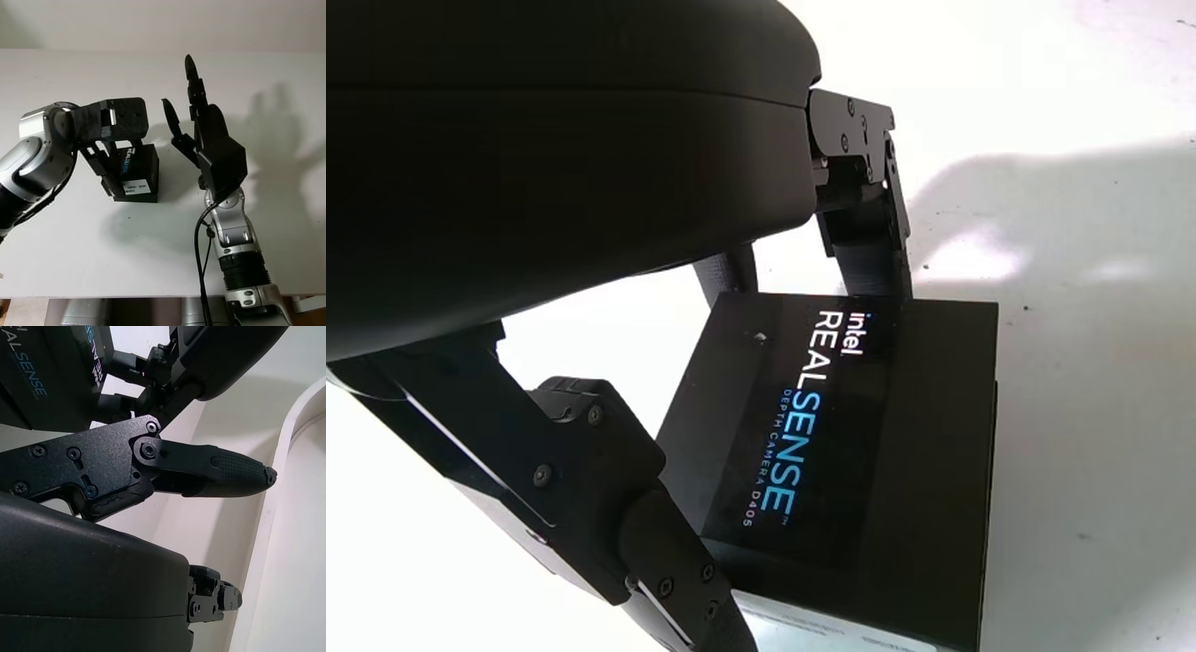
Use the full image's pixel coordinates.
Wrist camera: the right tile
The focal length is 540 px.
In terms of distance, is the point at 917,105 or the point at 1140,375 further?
the point at 917,105

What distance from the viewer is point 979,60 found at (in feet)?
0.943

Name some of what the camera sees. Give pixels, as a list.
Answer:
- lettering (805, 401)

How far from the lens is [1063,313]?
0.219 m

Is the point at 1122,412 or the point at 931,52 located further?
the point at 931,52

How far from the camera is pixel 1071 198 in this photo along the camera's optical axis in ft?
0.780

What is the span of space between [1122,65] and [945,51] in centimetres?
8.7

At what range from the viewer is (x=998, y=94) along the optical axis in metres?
0.273

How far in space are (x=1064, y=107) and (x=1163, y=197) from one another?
0.217 ft

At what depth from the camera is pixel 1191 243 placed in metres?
0.216

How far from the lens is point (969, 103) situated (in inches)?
10.80

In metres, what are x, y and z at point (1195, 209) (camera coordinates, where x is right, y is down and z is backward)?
(0.183, -0.047, -0.222)

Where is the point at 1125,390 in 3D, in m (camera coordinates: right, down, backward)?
(0.136, 0.026, -0.198)

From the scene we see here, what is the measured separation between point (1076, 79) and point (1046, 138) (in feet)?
0.142

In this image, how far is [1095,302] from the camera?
0.217m

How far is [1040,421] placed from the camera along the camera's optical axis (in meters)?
0.201

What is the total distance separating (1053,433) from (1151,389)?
39 millimetres
